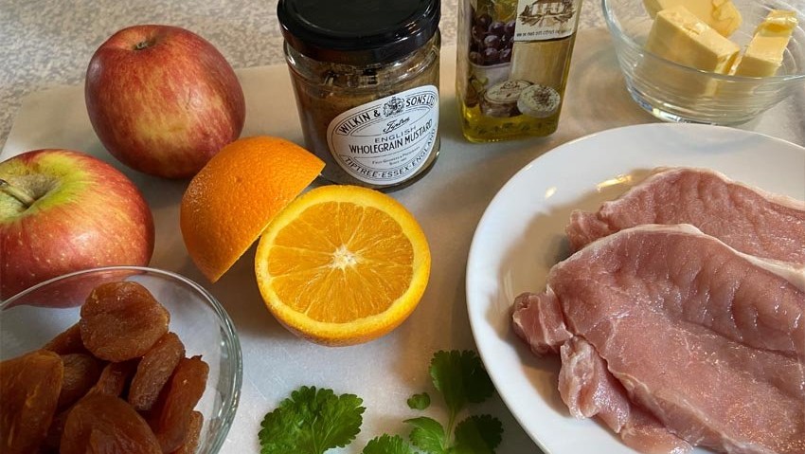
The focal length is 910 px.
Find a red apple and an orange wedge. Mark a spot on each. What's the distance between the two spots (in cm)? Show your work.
Red apple: at (162, 99), depth ≈ 41.7 cm
Orange wedge: at (342, 265), depth ≈ 38.4 cm
Offset across the image ≈ 11.3 cm
Depth offset = 41.7 - 38.4 = 3.3 cm
Straight-line distance = √(offset across the image² + depth offset²) = √(11.3² + 3.3²) = 11.8 cm
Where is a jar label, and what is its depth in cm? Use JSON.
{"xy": [386, 136], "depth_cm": 41.0}
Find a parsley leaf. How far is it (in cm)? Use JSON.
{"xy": [460, 378], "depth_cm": 37.8}
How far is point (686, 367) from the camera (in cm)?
35.6
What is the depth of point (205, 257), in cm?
38.6
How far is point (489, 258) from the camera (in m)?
0.400
